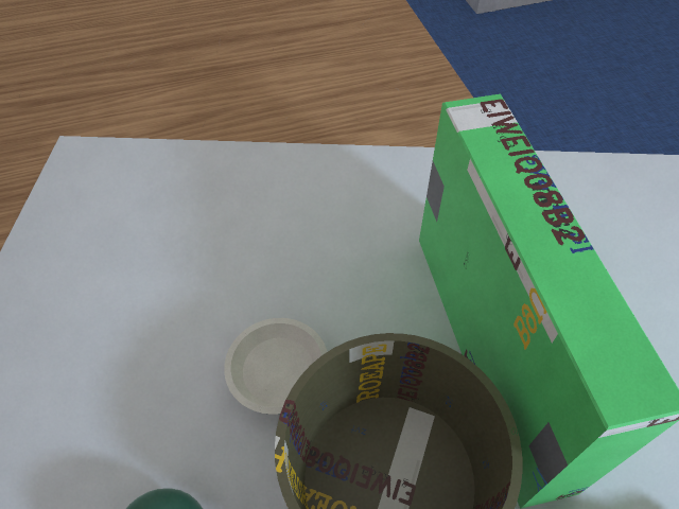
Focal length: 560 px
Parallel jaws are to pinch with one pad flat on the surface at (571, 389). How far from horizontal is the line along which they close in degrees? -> 0
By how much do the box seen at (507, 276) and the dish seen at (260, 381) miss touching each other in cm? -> 7.2
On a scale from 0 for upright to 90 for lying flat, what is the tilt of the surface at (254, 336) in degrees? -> 36
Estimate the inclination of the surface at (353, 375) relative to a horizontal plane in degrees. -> 85
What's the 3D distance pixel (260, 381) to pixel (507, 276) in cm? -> 14.3
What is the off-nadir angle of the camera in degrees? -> 36
